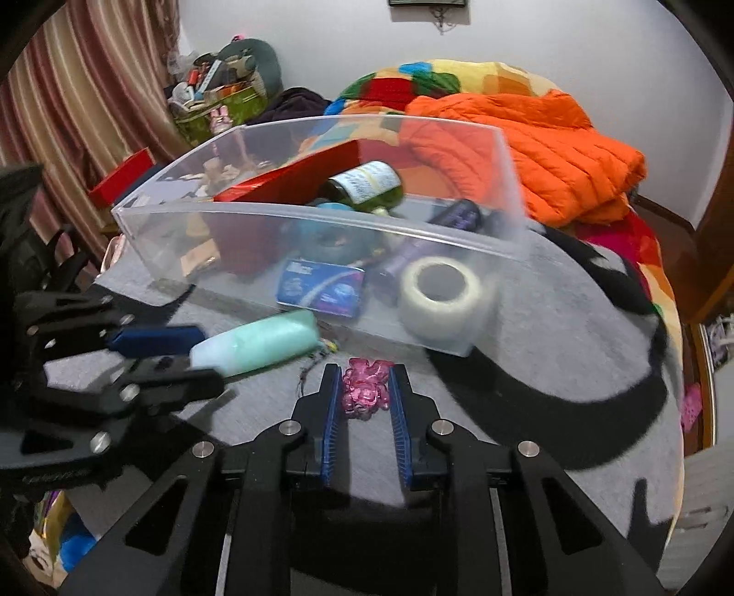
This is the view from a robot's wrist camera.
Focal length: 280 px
Of the two, the white tape roll at column 438, row 298 and pixel column 375, row 367, which is closest to the camera?
[a] the white tape roll at column 438, row 298
[b] pixel column 375, row 367
a
At what distance from the camera does pixel column 237, row 212 appear?
[a] 6.8 inches
[b] 4.1 inches
[c] 11.2 inches
b
How far is the pink bear charm at column 367, row 383 from where the picture was taken?
[a] 15.2 inches
[b] 4.8 inches
[c] 8.6 inches
[d] 27.2 inches
b
